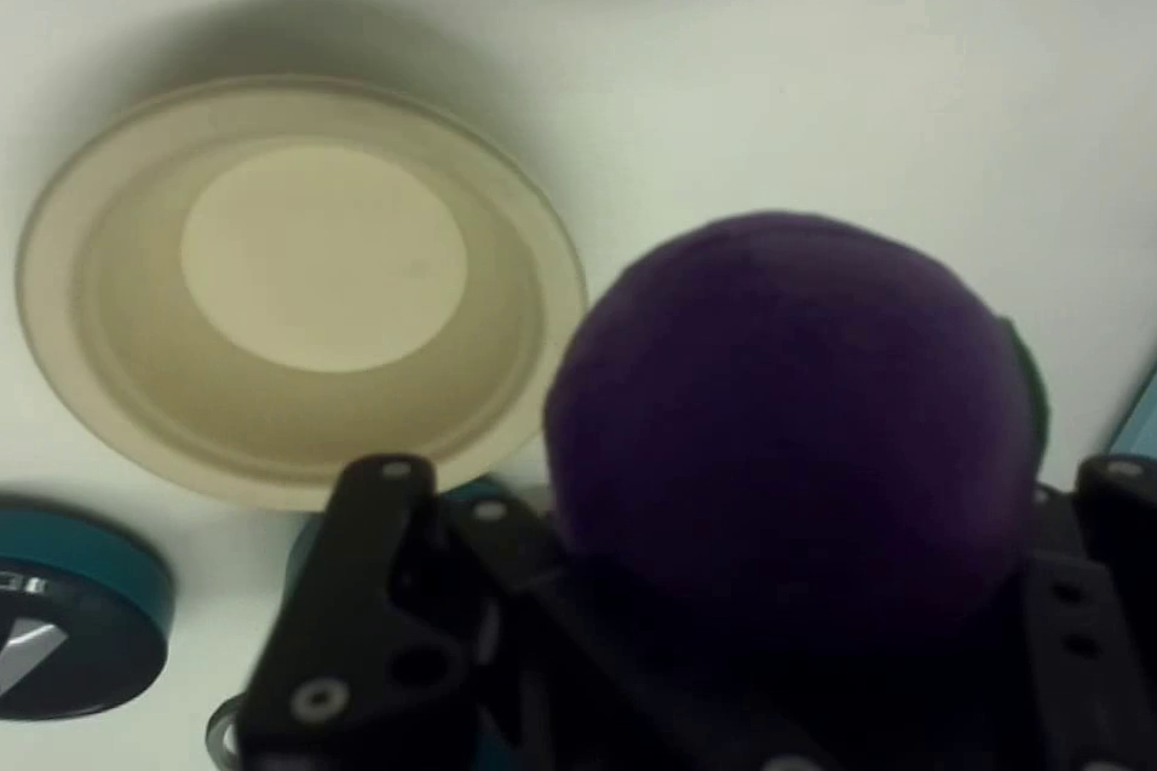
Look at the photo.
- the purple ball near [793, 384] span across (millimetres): 55
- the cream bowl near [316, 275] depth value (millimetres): 290
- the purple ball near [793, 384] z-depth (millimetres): 94
